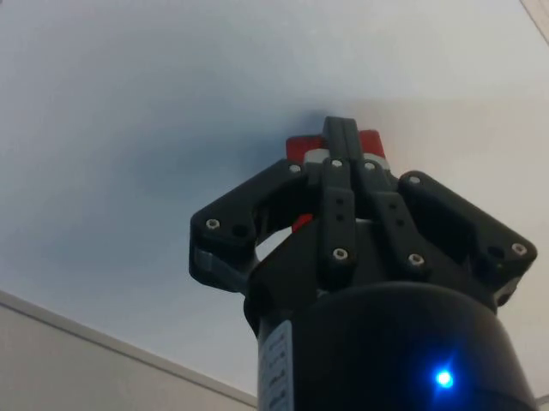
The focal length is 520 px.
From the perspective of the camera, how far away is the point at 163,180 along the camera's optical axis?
0.302 meters

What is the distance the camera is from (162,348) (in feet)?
1.436

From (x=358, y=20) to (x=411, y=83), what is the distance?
0.044m

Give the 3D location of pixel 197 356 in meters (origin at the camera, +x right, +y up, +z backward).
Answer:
(-0.067, -0.122, -0.449)

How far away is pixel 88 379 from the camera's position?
0.478 meters

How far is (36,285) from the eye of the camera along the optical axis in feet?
1.220

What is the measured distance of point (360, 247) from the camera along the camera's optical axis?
0.472ft

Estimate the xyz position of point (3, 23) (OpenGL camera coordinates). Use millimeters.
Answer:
(-121, 85, -233)

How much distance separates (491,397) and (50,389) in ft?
1.577

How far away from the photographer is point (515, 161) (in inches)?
11.64

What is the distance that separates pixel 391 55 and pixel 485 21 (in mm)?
43

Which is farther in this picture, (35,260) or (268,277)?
(35,260)

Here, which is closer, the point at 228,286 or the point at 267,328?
the point at 267,328

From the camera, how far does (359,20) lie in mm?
235

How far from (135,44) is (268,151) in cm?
8.7

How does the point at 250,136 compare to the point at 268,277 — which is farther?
the point at 250,136

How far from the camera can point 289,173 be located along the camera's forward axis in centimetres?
18.1
